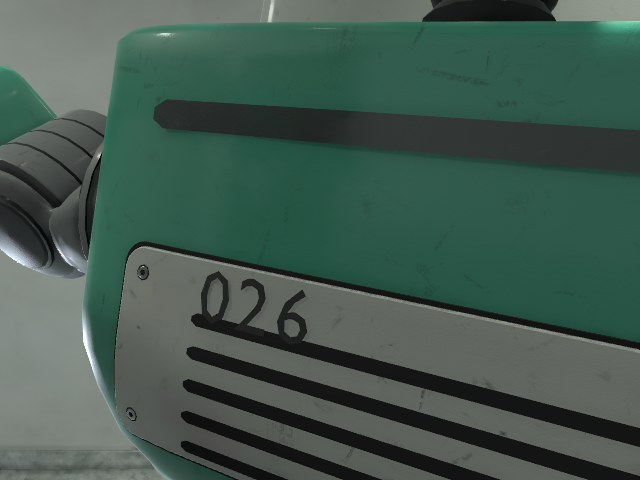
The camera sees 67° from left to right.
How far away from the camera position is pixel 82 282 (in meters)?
2.120

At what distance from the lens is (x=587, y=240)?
167mm

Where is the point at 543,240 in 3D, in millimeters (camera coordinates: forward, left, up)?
(172, -80, 0)

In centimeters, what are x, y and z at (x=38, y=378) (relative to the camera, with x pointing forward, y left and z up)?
(210.2, 123.4, -60.7)

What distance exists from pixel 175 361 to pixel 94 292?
6.8 cm

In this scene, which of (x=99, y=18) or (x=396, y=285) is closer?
(x=396, y=285)

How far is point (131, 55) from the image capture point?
0.817 feet

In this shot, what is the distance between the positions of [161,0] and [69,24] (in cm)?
39.7

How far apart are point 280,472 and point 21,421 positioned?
7.828ft

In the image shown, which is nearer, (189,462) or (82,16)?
(189,462)

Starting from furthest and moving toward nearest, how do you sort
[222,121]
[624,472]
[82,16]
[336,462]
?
[82,16] > [222,121] > [336,462] > [624,472]

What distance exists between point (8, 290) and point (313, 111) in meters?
2.278

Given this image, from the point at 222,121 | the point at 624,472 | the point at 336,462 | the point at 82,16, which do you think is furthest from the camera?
the point at 82,16

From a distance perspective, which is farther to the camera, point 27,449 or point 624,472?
point 27,449

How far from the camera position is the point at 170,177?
9.19 inches

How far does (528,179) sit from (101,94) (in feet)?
7.360

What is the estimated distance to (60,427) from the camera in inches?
84.46

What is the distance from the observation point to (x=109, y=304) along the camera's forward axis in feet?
0.819

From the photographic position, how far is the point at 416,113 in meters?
0.190

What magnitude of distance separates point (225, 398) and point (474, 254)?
0.126 metres

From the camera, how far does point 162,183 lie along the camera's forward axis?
235 millimetres

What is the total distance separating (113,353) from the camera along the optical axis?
24.9 cm

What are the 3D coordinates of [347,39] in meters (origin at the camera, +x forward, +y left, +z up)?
(0.200, -0.011, 0.084)
